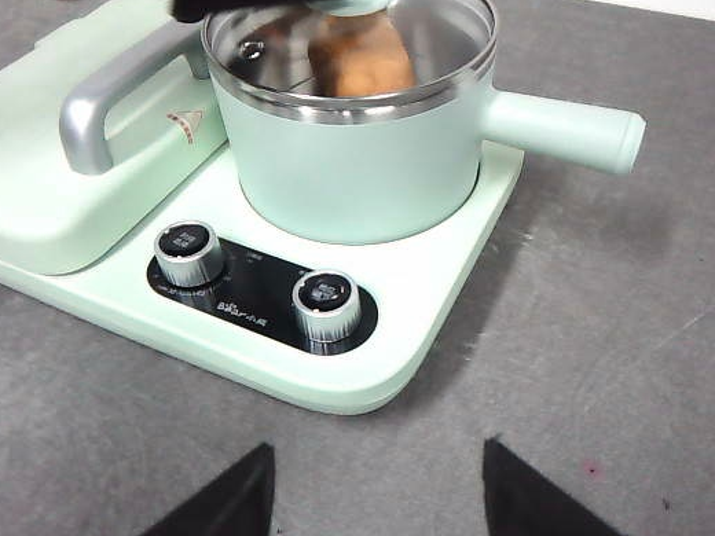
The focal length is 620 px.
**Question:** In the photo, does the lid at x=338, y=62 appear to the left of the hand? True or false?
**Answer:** True

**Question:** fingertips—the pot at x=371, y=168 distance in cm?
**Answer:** The pot at x=371, y=168 lies roughly 21.8 cm from the fingertips.

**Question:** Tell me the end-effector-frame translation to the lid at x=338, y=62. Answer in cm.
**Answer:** Using the gripper's own axes, the move from the fingertips to the lid at x=338, y=62 is 2.0 cm left, 7.7 cm up and 25.6 cm forward.

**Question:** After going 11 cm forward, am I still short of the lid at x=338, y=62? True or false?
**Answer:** True

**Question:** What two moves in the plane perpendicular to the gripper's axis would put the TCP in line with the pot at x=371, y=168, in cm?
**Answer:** In the gripper's frame, pointing the fingers straight at the pot at x=371, y=168 calls for a shift of 0.2 cm left and 2.7 cm up.

